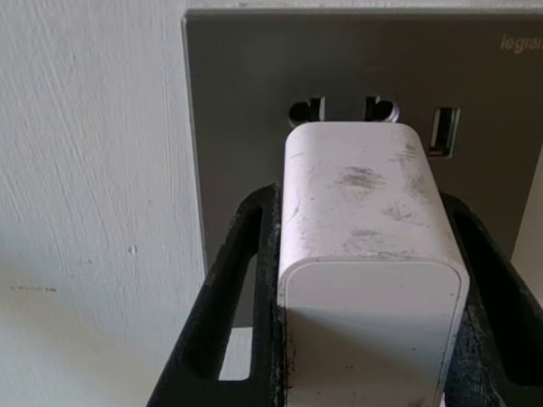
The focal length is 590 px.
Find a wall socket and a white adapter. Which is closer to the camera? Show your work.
Wall socket: pixel (445, 72), depth ≈ 13.7 cm
White adapter: pixel (373, 272), depth ≈ 9.0 cm
Comparison: 9.0 < 13.7
Closer to the camera: white adapter
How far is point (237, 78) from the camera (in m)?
0.13
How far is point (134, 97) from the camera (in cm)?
14.2
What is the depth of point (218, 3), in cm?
13.2
